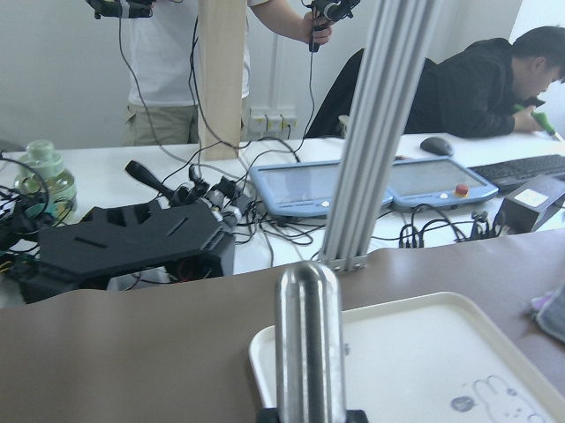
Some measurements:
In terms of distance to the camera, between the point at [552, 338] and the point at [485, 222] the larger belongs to the point at [485, 222].
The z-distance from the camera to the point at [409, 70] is 45.5 cm.
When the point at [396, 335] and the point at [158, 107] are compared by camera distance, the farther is the point at [158, 107].
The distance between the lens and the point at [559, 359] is 48.7 cm.
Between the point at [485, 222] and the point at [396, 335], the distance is 45.3 cm.
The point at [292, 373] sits 11.8 cm from the camera.
